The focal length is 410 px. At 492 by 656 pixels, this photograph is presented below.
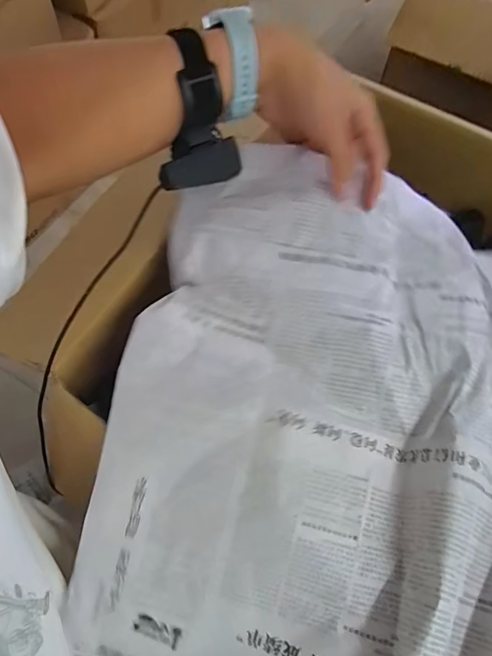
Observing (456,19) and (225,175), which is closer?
(225,175)

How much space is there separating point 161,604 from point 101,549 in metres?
0.069

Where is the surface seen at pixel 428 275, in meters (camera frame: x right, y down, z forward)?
(0.165, -0.039, 0.405)

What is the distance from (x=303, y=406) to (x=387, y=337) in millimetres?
94

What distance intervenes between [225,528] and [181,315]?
0.184m

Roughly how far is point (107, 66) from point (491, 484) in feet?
1.365

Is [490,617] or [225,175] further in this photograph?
[225,175]

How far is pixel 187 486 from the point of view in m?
0.313

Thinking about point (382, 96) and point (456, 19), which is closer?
point (382, 96)

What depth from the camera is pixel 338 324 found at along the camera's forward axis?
36.7cm

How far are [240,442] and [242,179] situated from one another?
0.257 m

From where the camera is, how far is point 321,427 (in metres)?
0.330

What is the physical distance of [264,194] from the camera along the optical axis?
43.1 cm

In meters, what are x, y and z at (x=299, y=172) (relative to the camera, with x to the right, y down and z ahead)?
(0.048, -0.136, 0.437)

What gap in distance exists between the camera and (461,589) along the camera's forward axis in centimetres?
26.7

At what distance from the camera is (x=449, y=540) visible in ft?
0.898

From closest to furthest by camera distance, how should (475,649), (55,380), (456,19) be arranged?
1. (475,649)
2. (55,380)
3. (456,19)

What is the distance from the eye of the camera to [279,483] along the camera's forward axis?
1.005 feet

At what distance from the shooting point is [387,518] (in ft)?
1.021

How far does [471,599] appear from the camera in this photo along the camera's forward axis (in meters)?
0.272

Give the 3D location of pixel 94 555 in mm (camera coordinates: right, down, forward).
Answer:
(-128, 193, 304)

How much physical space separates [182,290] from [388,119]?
36.1cm

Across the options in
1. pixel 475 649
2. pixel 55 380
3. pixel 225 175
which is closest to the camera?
pixel 475 649
